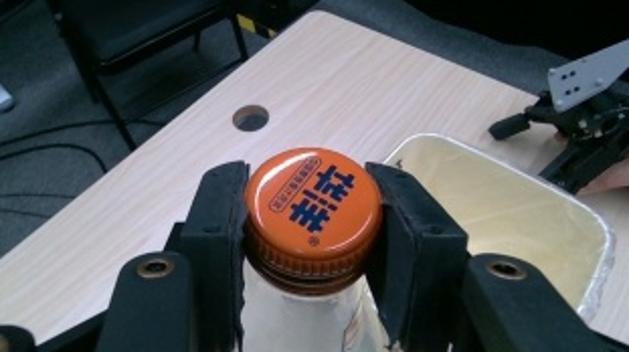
Camera-to-orange cap at (x=312, y=193) range, in meters? Use a full sentence.
Answer:
From the viewpoint of this photo, the orange cap at (x=312, y=193) is 0.09 meters away.
How much distance separates the camera from the bottle at (x=326, y=306), in meters? Use a full sentence.
Answer:
The bottle at (x=326, y=306) has a depth from the camera of 0.09 meters.
Is the orange cap at (x=312, y=193) more than 0.01 meters in width? Yes or no?
Answer:
yes
